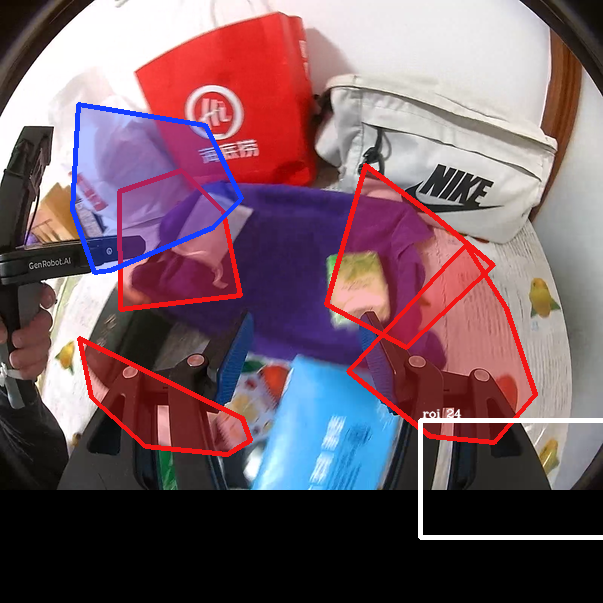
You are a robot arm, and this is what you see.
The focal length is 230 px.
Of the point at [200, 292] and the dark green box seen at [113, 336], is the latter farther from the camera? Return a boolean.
False
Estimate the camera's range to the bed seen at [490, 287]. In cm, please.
Approx. 22.5 centimeters.
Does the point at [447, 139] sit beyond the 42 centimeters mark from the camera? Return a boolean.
False
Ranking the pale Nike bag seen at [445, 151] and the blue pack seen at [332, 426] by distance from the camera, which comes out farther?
The pale Nike bag.
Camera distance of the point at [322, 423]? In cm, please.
Approx. 12.7 centimeters.
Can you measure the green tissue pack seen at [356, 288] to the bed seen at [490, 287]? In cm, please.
Approx. 18.6 centimeters.
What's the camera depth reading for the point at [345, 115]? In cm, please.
Approx. 24.0 centimeters.
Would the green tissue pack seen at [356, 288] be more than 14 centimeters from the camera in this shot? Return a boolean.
True
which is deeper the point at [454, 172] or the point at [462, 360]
The point at [454, 172].
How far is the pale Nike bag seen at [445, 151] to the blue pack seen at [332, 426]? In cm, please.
Approx. 28.4 centimeters.
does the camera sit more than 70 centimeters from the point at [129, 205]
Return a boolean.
False
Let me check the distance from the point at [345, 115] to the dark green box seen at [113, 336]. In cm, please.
Approx. 36.8 centimeters.
